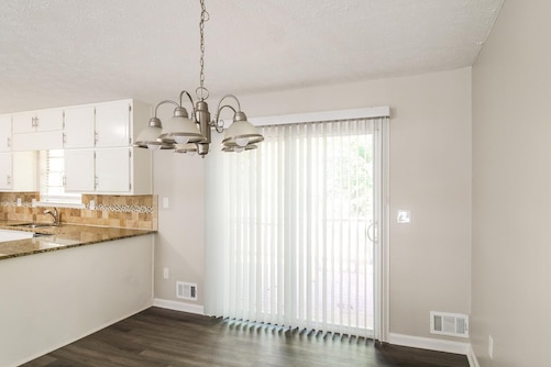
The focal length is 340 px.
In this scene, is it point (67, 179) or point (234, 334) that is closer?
point (234, 334)

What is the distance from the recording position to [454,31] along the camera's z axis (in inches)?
89.4

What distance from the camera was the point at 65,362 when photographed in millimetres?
2654

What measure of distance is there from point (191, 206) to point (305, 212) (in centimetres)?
137

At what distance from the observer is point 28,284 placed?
2.70m

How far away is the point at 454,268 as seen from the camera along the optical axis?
9.52ft

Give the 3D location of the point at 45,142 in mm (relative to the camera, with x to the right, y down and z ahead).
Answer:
(-2920, -519, 4282)

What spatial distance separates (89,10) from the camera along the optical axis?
1.97 m

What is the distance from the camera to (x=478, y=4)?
1959 mm

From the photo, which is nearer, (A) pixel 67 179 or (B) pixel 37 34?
(B) pixel 37 34

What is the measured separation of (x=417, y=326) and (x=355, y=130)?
1.86 m

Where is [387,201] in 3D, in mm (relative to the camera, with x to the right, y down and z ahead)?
(1023, 170, 3102)

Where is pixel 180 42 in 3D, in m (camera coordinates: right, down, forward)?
(-0.66, -0.98, 2.39)

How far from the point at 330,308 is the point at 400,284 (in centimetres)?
70

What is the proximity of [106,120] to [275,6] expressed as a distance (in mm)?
2803

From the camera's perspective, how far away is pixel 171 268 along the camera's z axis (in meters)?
3.97

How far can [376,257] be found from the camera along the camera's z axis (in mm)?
3086

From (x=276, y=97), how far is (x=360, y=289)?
2085 mm

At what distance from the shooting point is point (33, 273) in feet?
9.02

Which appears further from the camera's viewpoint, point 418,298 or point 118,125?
point 118,125

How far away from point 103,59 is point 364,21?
1.97 m

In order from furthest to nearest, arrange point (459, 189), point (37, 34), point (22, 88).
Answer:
point (22, 88)
point (459, 189)
point (37, 34)

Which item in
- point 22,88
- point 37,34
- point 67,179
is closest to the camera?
point 37,34
